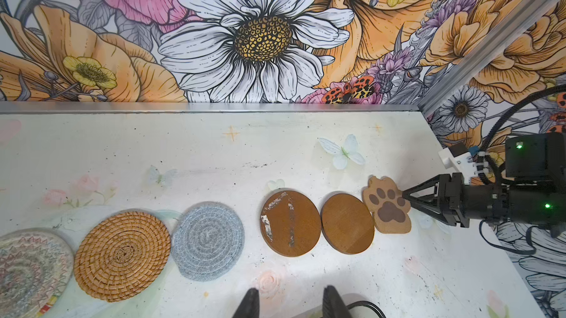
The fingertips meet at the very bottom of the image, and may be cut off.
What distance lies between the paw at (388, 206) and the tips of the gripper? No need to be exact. Approximately 16 inches.
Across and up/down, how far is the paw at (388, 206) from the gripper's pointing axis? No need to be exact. Right 8 inches, down 6 inches.
